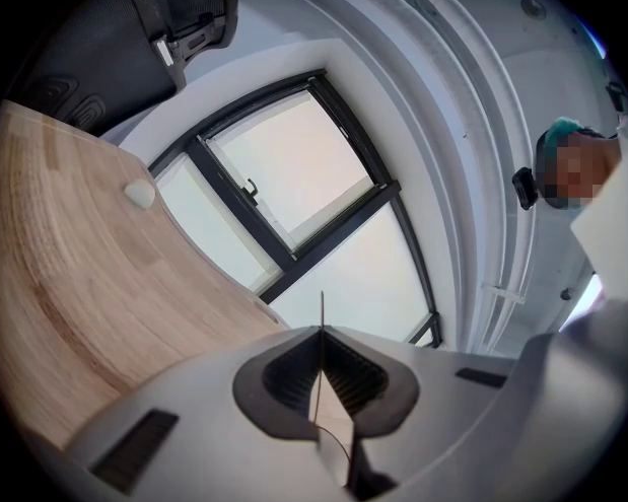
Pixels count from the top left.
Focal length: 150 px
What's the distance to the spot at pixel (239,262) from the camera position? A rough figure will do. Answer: ~76 centimeters.
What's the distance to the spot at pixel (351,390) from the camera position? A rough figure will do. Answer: ~7 centimeters.
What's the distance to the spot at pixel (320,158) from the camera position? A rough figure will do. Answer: ~79 centimeters.
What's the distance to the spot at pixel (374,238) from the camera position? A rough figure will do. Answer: ~102 centimeters.
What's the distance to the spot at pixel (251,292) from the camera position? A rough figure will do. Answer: ~49 centimeters.
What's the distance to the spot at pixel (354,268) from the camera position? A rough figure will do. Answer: ~101 centimeters.
